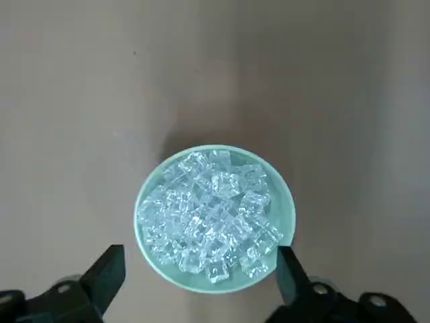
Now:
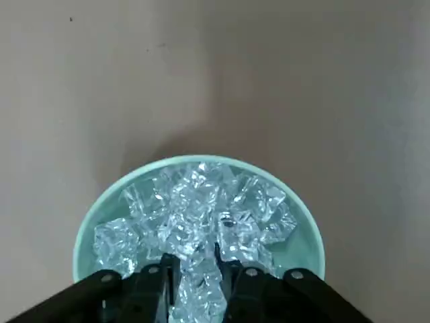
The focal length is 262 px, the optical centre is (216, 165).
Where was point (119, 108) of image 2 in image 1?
[162, 114]
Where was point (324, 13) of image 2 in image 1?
[301, 56]
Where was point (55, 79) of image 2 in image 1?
[120, 94]
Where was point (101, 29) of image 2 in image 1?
[153, 62]
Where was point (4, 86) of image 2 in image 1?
[86, 97]
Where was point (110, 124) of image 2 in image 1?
[154, 125]
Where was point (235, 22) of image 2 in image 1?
[242, 60]
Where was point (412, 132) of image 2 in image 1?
[363, 137]
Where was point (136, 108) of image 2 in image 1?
[173, 115]
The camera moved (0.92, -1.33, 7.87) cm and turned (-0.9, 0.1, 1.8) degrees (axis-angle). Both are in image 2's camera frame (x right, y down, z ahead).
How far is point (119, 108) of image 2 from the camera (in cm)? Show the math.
Match in image 1: (162, 114)
Lens distortion: small
Without the rotation = (162, 114) rotated by (0.9, -0.1, -1.8) degrees = (160, 111)
Parallax in x = 160 - 119 = 41 px
Pixels from centre = 160 - 216 = -56 px
Depth = (focal length × move right - pixels from centre × move ahead) / parallax = (262 × 0.92 - (-56) × 7.87) / 41 = (241.04 - (-440.72)) / 41 = 681.76 / 41 = 16.6 cm
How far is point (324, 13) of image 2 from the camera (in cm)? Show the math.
Match in image 1: (301, 56)
Lens distortion: small
Without the rotation = (301, 56) rotated by (0.9, -0.1, -1.8) degrees = (298, 49)
Parallax in y = 49 - 13 = 36 px
Pixels from centre = 49 - 165 = -116 px
Depth = (focal length × move down - pixels from centre × move ahead) / parallax = (262 × (-1.33) - (-116) × 7.87) / 36 = (-348.46 - (-912.92)) / 36 = 564.46 / 36 = 15.7 cm
